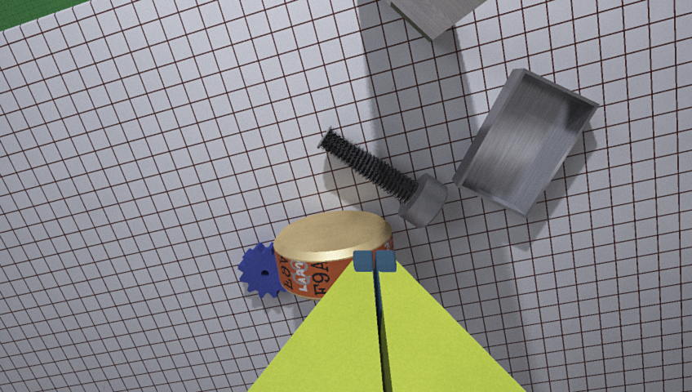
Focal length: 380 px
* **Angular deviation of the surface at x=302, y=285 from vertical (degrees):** 65 deg
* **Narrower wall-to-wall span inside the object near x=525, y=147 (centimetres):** 5 centimetres
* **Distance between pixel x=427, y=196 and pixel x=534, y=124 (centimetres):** 10 centimetres
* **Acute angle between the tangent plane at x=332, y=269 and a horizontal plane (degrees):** 5 deg
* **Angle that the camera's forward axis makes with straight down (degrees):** 18 deg
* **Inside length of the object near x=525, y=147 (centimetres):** 8 centimetres
